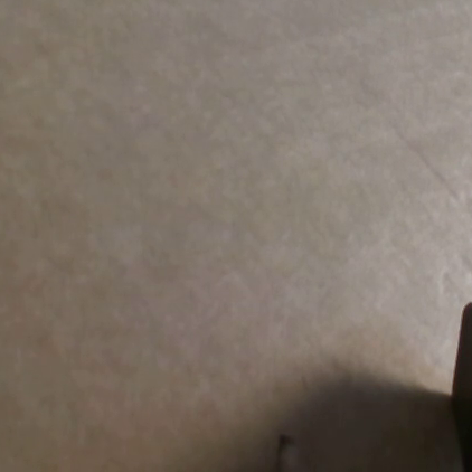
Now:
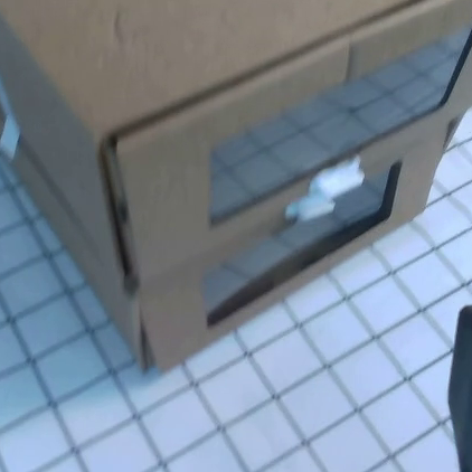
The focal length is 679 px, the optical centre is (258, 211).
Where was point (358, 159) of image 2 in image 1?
out of view
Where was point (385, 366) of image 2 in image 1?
out of view
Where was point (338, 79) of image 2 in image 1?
out of view
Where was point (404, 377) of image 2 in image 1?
out of view
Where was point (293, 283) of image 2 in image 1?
out of view
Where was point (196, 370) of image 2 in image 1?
out of view
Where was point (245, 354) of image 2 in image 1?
out of view
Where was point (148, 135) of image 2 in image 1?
out of view
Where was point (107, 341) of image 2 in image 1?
out of view
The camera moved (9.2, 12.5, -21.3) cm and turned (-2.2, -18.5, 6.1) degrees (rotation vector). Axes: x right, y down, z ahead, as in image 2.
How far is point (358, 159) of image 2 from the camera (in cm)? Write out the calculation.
Same point in image 1: out of view, so can't triangulate
Depth by eye ≈ 43.6 cm
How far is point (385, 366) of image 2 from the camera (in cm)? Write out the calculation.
Same point in image 1: out of view, so can't triangulate
Depth by eye ≈ 53.1 cm
